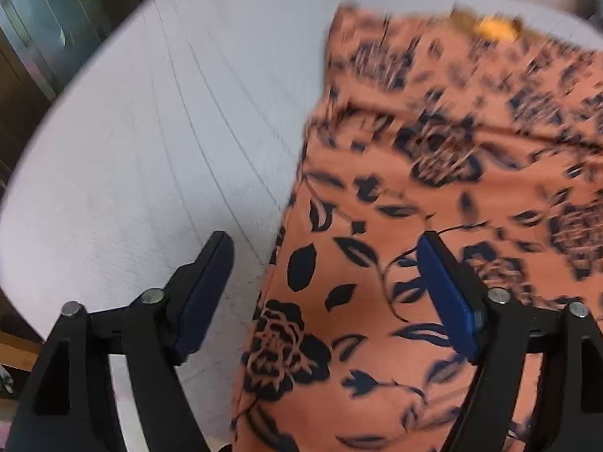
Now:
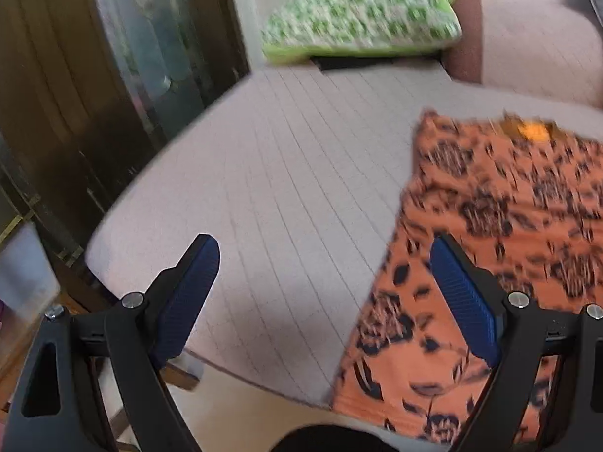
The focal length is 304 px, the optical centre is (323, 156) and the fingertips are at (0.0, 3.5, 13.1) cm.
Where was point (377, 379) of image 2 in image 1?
[287, 430]
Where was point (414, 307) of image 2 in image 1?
[329, 323]
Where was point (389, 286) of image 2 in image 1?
[283, 290]
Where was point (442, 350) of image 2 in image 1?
[381, 389]
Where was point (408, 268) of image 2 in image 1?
[315, 256]
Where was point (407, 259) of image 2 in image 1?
[311, 238]
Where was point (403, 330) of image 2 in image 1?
[312, 363]
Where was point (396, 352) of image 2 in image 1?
[307, 397]
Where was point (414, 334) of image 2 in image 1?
[332, 368]
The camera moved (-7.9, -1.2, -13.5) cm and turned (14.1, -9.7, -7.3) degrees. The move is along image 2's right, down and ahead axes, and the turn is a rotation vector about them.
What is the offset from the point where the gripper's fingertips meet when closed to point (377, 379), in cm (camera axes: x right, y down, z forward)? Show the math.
In image 1: (287, 430)
Lens distortion: too large to triangulate
Depth ≈ 22.3 cm
Right of the camera ≈ 5.0 cm
Down from the camera ≈ 20.7 cm
Offset = (right, down, depth) - fingertips = (5.0, 20.7, 22.3) - (0.0, 3.5, 13.1) = (5.0, 17.2, 9.2) cm
Would the fingertips close on that exact spot? no
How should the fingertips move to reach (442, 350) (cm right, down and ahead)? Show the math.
In image 1: (381, 389)
Lens distortion: noticeable, but triangulation still works here
With the camera's turn undone = (381, 389) rotated by (-14.1, 9.7, 7.3) degrees = (415, 569)
Parallax in y = 569 - 350 = 219 px
Pixels from centre = 569 - 156 = 413 px
Depth = (focal length · move down - pixels from centre · move ahead) / parallax = (304 · (-1.2) - 413 · (-13.5)) / 219 = (-364.8 - (-5575.5)) / 219 = 5210.7 / 219 = 23.8 cm
Right of the camera ≈ 11.7 cm
Down from the camera ≈ 19.1 cm
Offset = (right, down, depth) - fingertips = (11.7, 19.1, 23.8) - (0.0, 3.5, 13.1) = (11.7, 15.6, 10.7) cm
Would the fingertips close on that exact spot? no
